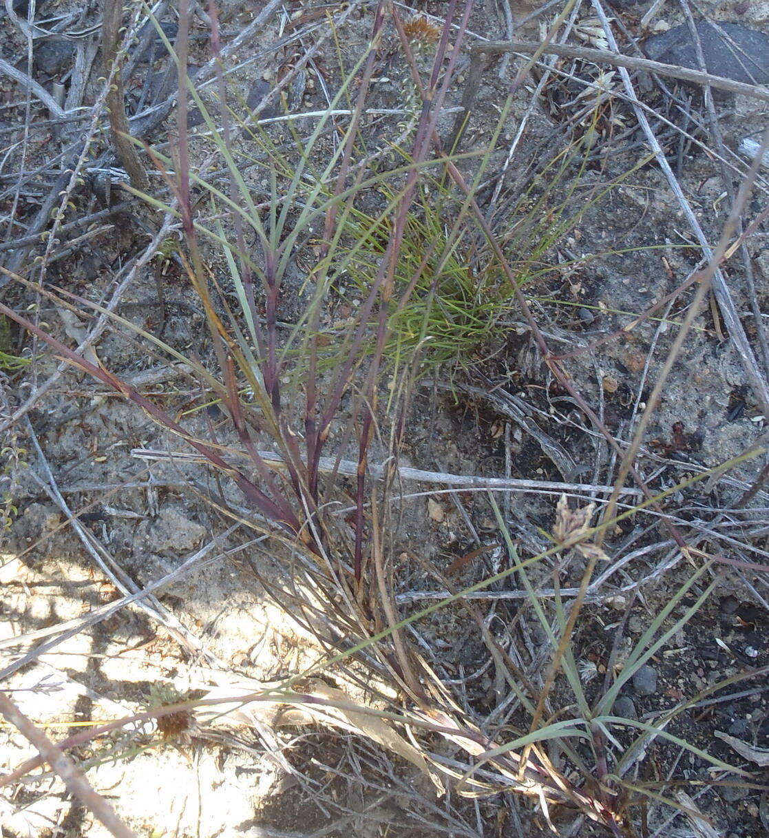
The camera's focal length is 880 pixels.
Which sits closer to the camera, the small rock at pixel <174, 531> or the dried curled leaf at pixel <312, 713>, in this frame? the dried curled leaf
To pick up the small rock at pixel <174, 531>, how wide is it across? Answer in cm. 2.3 cm
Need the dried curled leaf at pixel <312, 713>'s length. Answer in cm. 8.3 cm
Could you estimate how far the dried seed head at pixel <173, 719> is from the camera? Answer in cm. 30.2 cm
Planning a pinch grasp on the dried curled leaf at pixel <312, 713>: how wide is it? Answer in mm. 15 mm
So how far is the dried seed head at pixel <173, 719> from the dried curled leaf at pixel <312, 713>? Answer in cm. 4.8 cm
